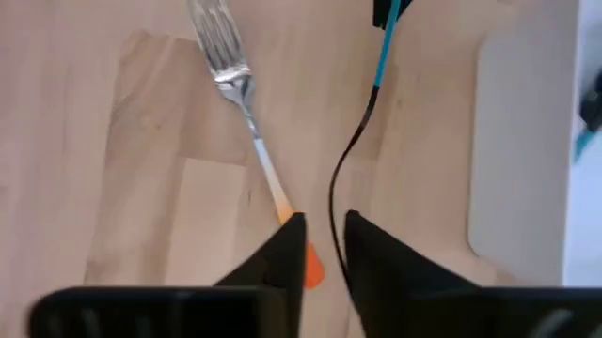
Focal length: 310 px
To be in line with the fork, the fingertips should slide 7 cm to the left.
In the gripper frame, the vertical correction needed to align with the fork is 7 cm up.
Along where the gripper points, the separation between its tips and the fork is 13 cm.
